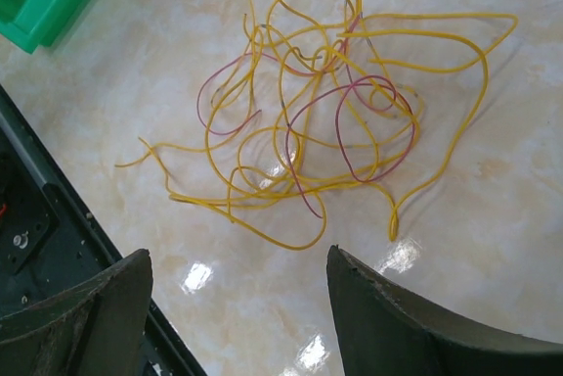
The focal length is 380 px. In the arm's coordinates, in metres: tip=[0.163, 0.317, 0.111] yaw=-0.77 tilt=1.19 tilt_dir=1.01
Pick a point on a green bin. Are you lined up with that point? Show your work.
Green bin: at (27, 3)
Going straight down, the gripper lands at: (313, 276)
Error right in the picture: about -0.251 m
Error up in the picture: about 0.258 m
Picture right, in the arm's axes = (cos(yaw), sin(yaw)) = (cos(-0.77), sin(-0.77)) = (0.718, -0.696)
Picture up, in the arm's axes = (-sin(yaw), cos(yaw)) = (0.696, 0.718)
Move = error right * picture right + error up * picture up = -0.251 * (0.718, -0.696) + 0.258 * (0.696, 0.718) = (-0.001, 0.360) m
New position = tip + move = (0.163, 0.317) + (-0.001, 0.360) = (0.162, 0.677) m
Distance to move = sqrt((-0.001)^2 + 0.360^2) = 0.360 m
Lined up (within 0.02 m)? 0.360 >= 0.02, so no
